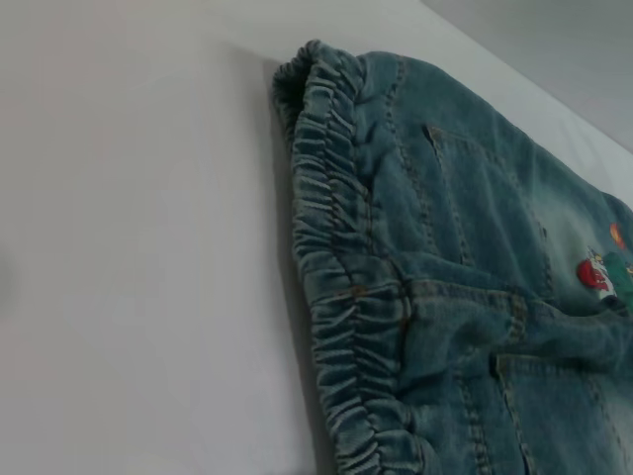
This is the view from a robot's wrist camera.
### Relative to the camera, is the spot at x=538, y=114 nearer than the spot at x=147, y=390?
No.

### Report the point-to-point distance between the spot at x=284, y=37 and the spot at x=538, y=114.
About 352 mm.

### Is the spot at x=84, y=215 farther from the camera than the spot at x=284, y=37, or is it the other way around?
The spot at x=284, y=37.

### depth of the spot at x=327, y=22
About 402 mm.

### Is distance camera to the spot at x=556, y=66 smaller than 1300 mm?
Yes.

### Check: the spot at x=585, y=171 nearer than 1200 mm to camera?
Yes.

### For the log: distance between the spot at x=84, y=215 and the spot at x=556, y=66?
About 547 mm.

